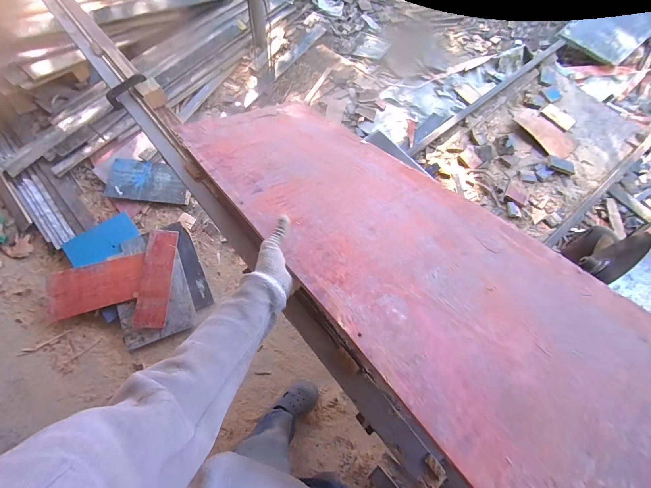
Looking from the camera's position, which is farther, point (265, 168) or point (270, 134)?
point (270, 134)

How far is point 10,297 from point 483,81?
2916mm

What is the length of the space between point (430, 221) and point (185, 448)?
556mm

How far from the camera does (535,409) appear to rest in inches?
15.60

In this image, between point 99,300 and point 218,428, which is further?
point 99,300

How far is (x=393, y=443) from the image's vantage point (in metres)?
0.602

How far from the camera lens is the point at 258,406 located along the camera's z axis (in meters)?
1.356

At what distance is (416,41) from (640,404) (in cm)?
250.8

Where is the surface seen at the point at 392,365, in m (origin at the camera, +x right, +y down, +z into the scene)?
(0.092, 0.167, 0.419)

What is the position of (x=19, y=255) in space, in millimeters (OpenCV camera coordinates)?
(-1535, 57, 1531)

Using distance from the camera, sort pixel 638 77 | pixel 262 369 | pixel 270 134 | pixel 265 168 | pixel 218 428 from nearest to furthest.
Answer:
1. pixel 218 428
2. pixel 265 168
3. pixel 270 134
4. pixel 262 369
5. pixel 638 77

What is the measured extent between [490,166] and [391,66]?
4.887 feet

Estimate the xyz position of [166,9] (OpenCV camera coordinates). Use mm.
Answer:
(-988, -1458, 1896)

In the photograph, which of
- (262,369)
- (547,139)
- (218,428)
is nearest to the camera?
(218,428)

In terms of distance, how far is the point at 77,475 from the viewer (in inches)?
7.71

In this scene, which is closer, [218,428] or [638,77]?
[218,428]

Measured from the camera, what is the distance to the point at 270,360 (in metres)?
1.424

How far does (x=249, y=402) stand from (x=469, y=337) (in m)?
1.200

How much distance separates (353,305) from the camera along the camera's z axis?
483mm

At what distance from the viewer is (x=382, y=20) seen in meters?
2.338

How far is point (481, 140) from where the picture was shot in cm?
102.3

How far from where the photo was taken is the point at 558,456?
363 millimetres

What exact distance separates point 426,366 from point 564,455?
177 millimetres
